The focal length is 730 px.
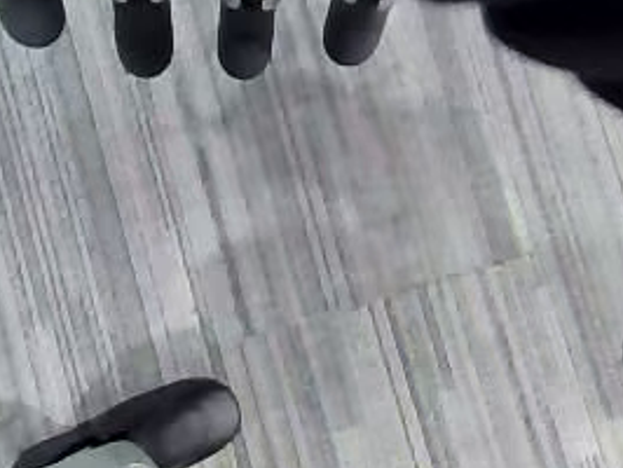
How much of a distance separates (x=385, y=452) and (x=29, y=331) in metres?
0.315

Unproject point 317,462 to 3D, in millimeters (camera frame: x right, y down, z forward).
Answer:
(3, 192, 619)

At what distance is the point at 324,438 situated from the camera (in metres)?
0.622

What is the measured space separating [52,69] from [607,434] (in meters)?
0.579

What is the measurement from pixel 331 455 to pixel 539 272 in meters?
0.249

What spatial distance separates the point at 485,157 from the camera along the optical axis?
679mm

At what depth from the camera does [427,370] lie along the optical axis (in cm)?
65.0

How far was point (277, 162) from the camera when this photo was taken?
0.626 metres

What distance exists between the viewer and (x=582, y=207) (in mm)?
700

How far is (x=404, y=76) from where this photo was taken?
66.3 centimetres

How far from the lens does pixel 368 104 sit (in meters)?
0.653

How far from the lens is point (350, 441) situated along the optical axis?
627 mm

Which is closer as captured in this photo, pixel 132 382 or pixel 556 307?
pixel 132 382

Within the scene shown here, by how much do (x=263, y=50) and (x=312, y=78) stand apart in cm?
45.6

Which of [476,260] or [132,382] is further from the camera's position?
[476,260]

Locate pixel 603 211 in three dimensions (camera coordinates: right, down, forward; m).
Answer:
(0.265, -0.021, 0.705)

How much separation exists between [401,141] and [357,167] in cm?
4.8

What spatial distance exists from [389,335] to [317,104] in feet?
0.696

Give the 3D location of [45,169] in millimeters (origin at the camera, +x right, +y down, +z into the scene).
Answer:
(-218, -52, 573)

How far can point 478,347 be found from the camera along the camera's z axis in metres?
0.663
